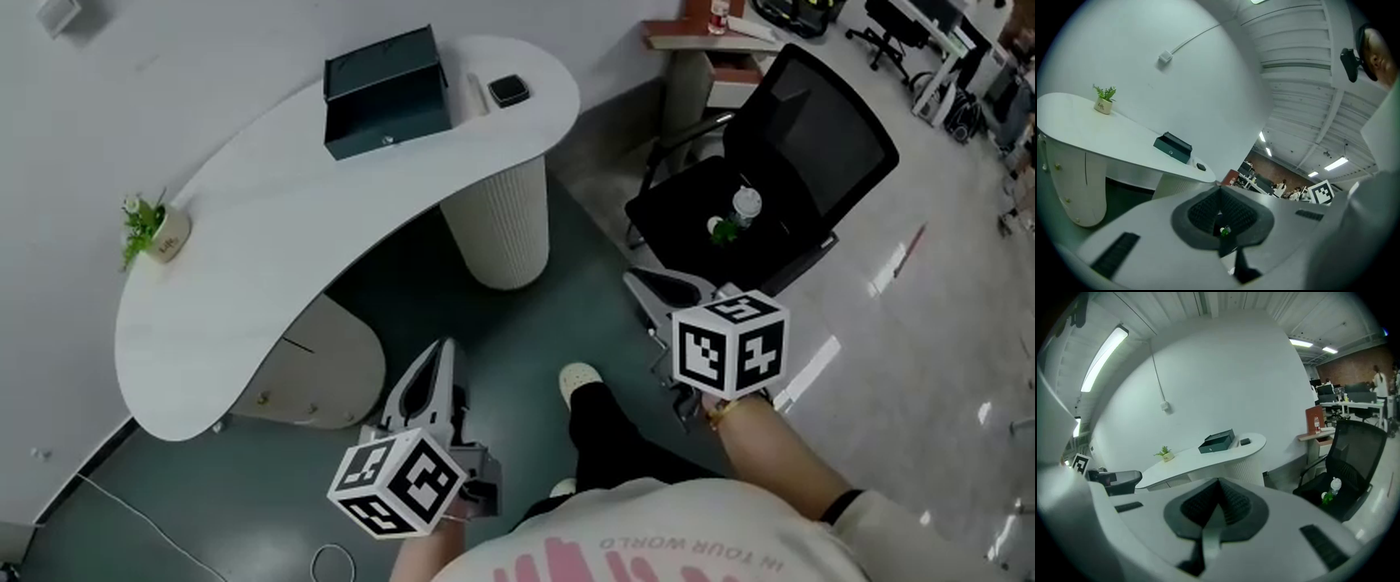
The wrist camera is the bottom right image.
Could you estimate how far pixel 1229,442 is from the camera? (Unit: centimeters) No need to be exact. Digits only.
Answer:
64
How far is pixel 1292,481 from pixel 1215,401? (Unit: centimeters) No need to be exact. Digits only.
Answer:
166
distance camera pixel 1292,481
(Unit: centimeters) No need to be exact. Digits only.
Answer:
103
